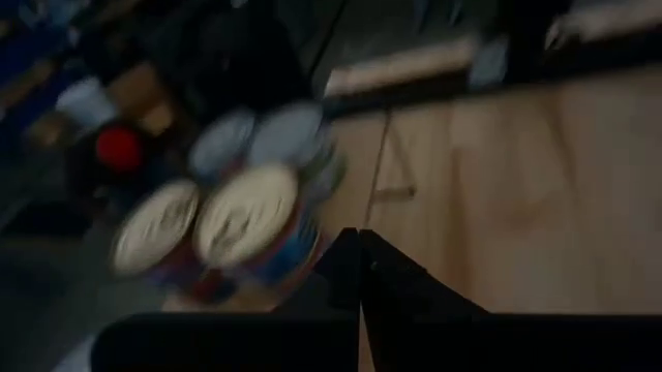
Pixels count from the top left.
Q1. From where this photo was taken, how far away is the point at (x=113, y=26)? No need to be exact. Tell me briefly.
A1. Estimated at 297cm.

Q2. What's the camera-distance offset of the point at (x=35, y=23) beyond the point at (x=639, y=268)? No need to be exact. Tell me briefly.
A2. Approximately 282cm.

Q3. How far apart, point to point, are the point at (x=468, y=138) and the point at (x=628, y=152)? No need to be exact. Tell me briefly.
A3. 18cm or so.

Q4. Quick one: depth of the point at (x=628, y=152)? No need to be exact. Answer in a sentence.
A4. It's about 39cm away.

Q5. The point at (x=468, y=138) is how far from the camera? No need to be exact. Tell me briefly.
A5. Approximately 50cm.

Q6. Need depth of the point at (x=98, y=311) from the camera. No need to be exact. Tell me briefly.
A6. Roughly 186cm from the viewpoint.

